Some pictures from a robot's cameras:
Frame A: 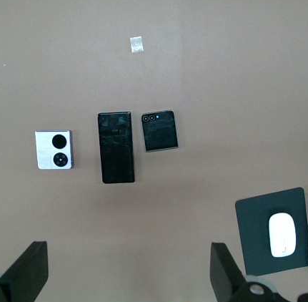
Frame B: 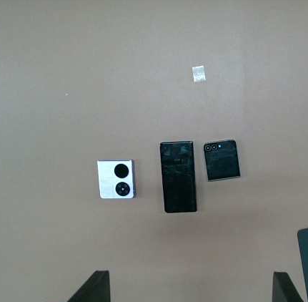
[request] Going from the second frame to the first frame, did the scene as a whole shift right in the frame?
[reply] no
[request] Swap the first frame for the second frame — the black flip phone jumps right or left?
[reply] right
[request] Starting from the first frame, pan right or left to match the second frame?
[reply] left
